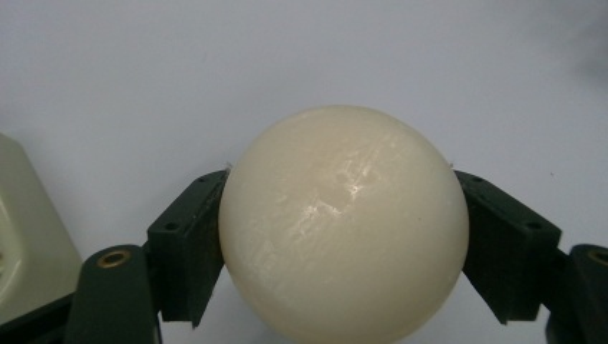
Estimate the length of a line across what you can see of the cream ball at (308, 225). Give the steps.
True size ≈ 5.9 cm
Edge pixels: (220, 225), (468, 225)
Apparent size = 468 − 220 = 248 px
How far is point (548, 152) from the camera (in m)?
0.17
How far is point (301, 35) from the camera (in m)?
0.22
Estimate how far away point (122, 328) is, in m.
0.05
